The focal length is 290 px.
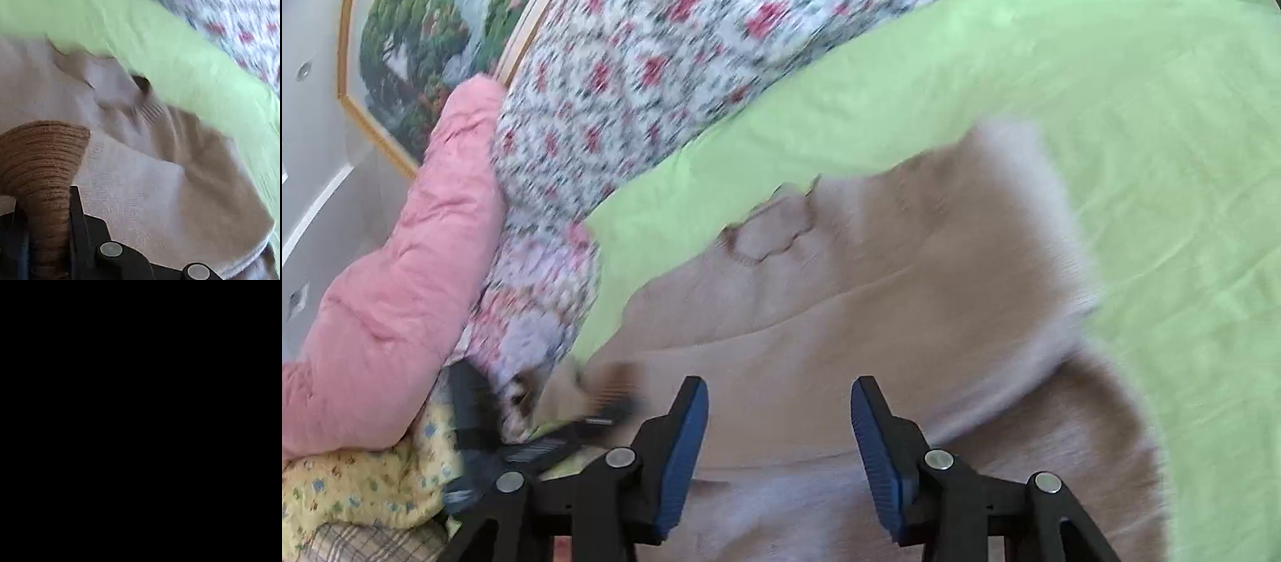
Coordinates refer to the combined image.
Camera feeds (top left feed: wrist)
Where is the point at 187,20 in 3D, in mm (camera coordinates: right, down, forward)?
(104, -223, 515)

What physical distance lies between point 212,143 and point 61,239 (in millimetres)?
324

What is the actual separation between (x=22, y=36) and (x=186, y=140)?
23.8 centimetres

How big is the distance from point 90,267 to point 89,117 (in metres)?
0.204

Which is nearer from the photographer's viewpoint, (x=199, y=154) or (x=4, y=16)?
(x=4, y=16)

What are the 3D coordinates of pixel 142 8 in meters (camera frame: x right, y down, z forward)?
(0.015, -0.218, 0.448)

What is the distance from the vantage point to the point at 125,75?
35.0 cm

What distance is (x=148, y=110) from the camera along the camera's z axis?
13.85 inches

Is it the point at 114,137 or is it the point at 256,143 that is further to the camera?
the point at 256,143

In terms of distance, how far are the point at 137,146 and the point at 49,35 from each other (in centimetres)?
16.7

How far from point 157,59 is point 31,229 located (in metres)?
0.401

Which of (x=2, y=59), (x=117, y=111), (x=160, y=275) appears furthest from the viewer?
(x=117, y=111)

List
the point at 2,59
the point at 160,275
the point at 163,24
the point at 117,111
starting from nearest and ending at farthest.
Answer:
the point at 160,275
the point at 2,59
the point at 117,111
the point at 163,24

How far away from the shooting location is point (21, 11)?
29.4 cm

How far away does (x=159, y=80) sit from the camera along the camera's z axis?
1.444 ft

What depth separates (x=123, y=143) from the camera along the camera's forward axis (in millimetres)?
292

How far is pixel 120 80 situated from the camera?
33.7cm

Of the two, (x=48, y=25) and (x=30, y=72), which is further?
(x=48, y=25)

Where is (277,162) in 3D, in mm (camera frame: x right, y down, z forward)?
(317, 54, 590)

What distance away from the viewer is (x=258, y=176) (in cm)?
52.2

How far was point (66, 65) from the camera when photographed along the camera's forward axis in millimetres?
287

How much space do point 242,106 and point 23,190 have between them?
0.617m

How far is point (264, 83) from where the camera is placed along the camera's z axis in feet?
2.604
